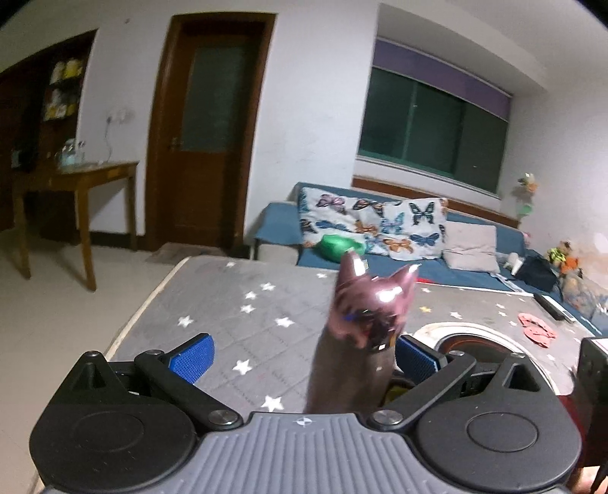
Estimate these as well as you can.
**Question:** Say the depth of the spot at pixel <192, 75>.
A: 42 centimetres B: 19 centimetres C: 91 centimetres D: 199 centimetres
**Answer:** D

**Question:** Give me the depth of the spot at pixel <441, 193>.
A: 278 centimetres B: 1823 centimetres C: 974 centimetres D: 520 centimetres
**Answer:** A

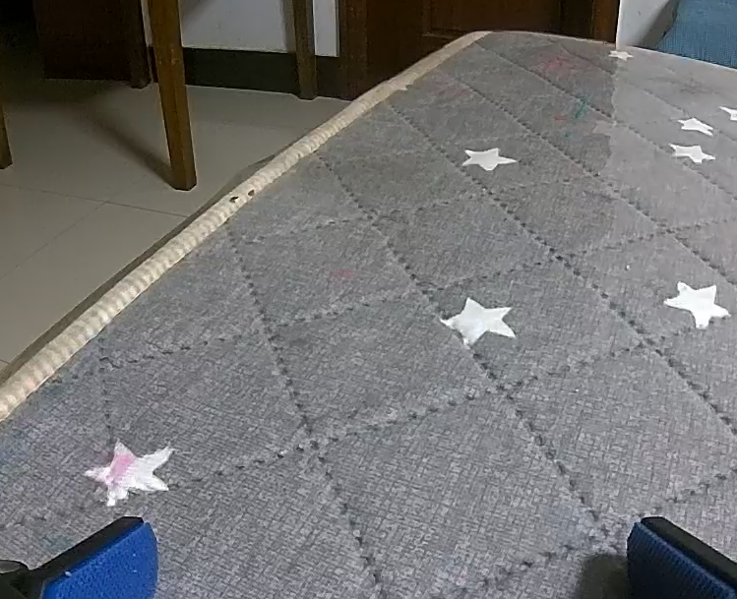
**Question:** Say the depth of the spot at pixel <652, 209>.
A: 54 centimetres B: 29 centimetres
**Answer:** B

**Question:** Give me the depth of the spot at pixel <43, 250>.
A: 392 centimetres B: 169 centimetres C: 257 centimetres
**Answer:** B

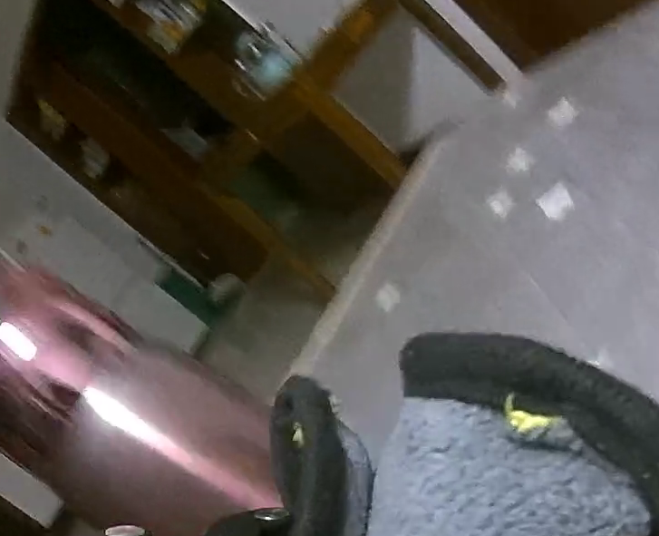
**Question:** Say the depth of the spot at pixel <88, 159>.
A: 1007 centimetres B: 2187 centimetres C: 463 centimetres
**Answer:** C

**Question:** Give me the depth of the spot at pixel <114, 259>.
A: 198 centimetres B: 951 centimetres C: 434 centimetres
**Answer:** C

